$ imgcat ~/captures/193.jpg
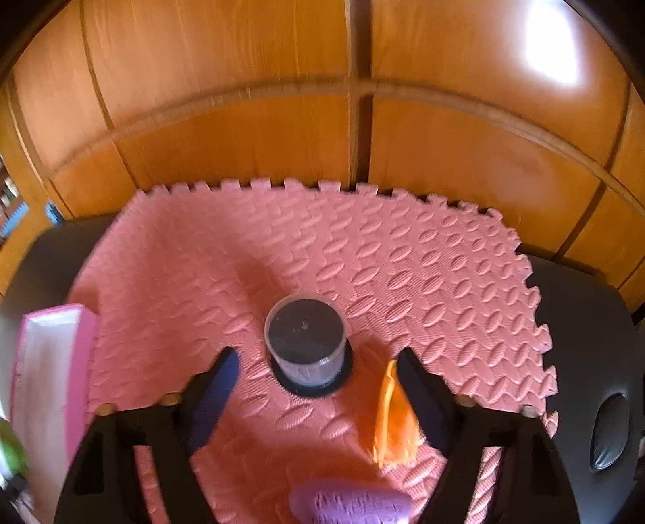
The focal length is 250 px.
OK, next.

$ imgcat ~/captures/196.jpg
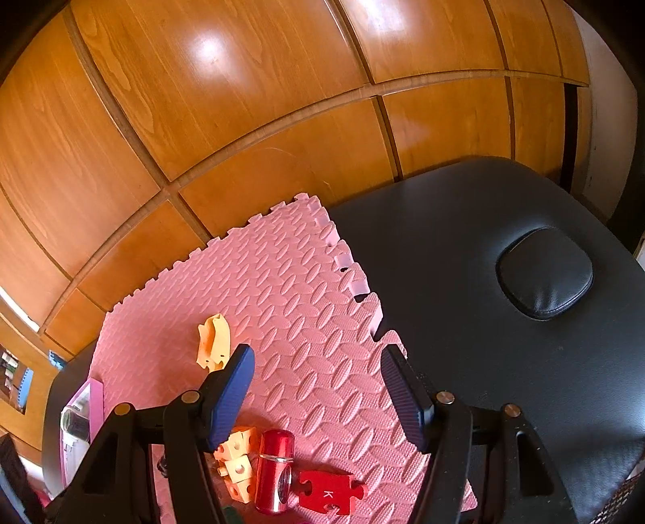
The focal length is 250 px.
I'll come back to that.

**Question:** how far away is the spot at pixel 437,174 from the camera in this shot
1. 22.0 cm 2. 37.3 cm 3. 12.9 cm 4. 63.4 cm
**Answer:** 2. 37.3 cm

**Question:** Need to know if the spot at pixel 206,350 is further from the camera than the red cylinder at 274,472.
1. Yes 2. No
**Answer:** 1. Yes

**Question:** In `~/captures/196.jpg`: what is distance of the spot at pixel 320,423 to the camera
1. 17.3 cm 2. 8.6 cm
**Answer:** 1. 17.3 cm

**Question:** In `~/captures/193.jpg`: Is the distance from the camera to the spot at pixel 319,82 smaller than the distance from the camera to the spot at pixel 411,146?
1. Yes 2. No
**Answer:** 1. Yes

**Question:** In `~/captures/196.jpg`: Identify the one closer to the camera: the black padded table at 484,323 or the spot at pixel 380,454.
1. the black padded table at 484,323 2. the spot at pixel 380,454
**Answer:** 2. the spot at pixel 380,454

